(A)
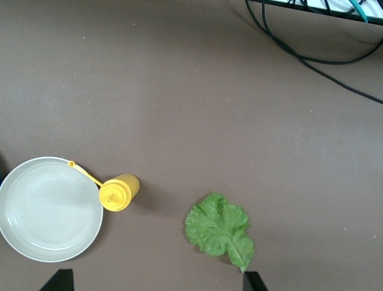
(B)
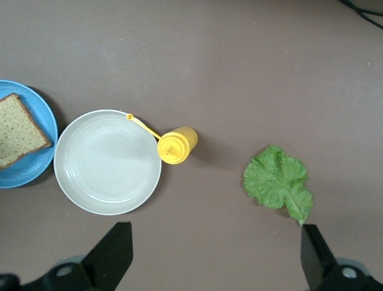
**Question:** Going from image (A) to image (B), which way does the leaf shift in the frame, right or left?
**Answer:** right

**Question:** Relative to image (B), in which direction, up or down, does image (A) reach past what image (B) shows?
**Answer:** up

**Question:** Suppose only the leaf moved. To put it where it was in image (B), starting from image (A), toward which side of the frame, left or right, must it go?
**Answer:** right

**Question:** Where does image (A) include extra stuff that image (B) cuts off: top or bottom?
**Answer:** top

